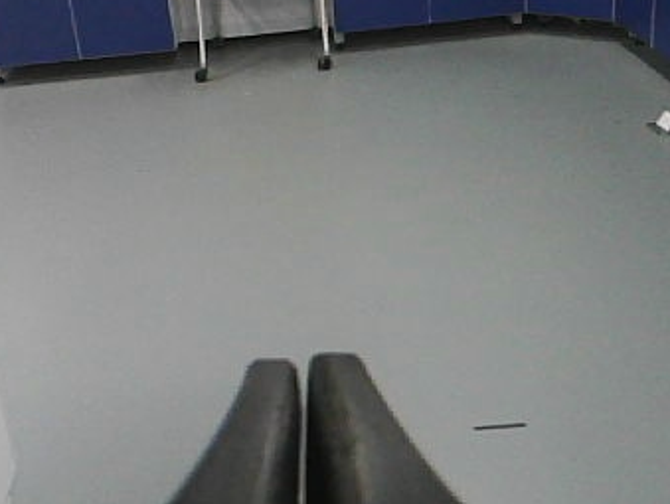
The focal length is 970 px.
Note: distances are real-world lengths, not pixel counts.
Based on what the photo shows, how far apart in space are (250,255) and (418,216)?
447 mm

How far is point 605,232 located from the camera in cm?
232.1

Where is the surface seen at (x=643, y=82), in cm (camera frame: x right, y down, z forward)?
(103.4, -57.2, 327.2)

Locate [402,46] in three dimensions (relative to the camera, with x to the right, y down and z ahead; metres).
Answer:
(0.281, -0.852, 3.980)

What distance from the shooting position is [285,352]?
197.9 cm

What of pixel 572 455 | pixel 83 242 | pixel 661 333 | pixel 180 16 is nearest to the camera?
pixel 572 455

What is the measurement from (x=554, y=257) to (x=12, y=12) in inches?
100.94

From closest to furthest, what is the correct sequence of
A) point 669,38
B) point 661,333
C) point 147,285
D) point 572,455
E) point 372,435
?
point 372,435
point 572,455
point 661,333
point 147,285
point 669,38

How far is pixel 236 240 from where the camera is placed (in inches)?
96.76

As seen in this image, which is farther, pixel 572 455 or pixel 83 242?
pixel 83 242

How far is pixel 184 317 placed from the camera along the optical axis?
2.132m

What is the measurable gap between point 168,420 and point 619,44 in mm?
2610

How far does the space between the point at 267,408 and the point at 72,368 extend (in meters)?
1.973

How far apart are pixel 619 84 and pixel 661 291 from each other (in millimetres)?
1391

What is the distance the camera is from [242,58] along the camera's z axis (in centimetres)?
404.1

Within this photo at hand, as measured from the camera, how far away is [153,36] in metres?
3.893

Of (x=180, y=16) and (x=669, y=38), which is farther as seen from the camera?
(x=180, y=16)

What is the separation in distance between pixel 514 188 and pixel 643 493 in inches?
45.77

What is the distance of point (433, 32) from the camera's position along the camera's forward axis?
13.596 ft

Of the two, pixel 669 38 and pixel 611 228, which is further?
pixel 669 38

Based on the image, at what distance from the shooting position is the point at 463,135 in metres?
2.970

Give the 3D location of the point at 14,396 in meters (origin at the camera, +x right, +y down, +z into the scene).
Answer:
(-0.630, 0.283, 1.928)

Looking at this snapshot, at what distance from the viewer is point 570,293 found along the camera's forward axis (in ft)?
6.867
